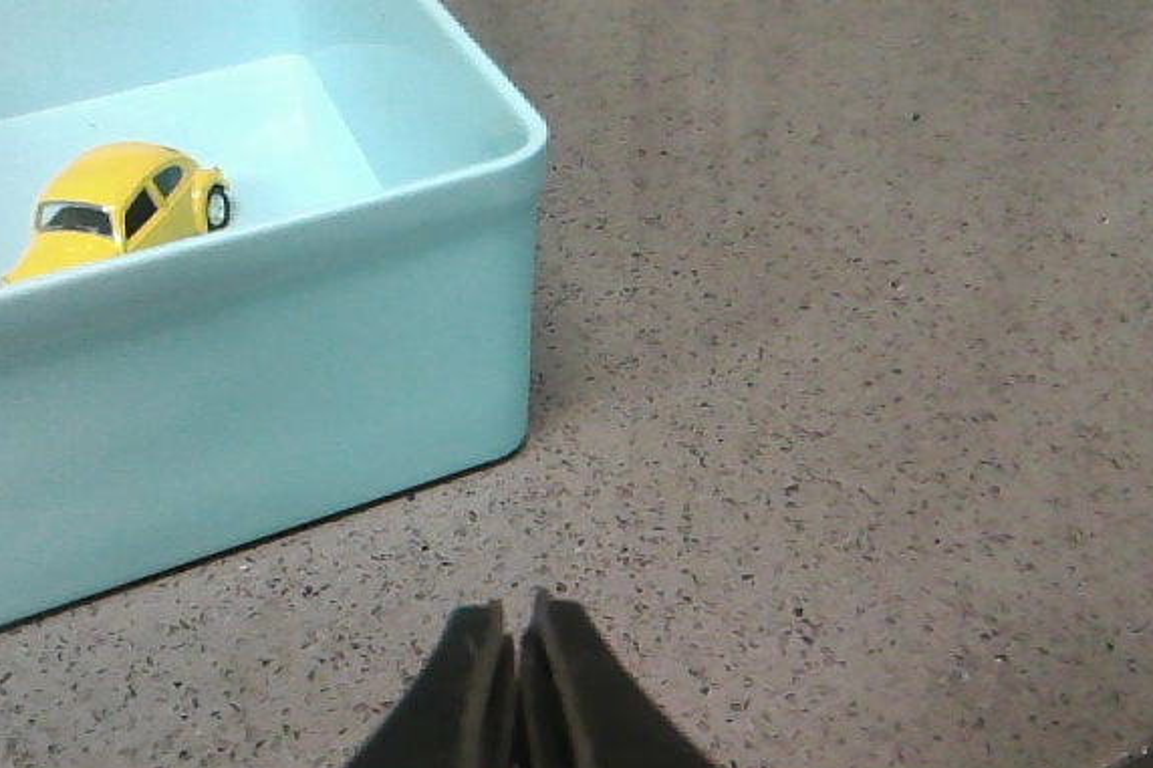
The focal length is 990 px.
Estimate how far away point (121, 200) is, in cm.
33.8
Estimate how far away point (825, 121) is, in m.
0.42
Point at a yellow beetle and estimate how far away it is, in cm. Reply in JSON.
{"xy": [113, 204], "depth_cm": 33.6}
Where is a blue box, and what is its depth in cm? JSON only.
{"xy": [273, 384], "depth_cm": 23.8}
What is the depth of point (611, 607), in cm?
25.9
